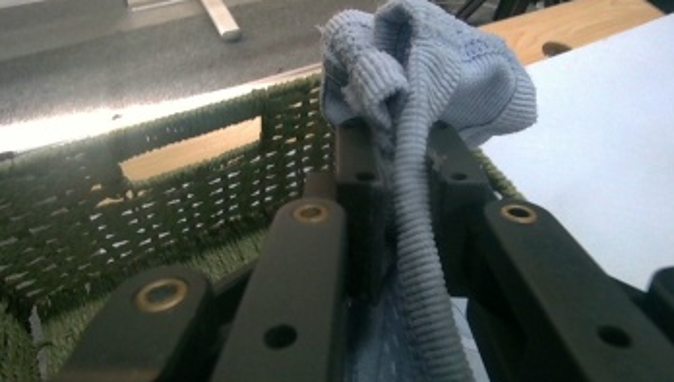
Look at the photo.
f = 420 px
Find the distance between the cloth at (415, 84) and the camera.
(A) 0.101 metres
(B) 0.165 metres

A

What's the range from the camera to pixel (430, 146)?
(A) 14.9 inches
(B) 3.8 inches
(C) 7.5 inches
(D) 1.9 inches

B

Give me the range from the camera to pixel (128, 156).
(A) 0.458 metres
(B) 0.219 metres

B

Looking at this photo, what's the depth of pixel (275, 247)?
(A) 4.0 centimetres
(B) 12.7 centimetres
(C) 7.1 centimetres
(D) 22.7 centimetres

C

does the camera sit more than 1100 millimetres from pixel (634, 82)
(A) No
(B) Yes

A

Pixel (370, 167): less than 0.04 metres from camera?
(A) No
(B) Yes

A

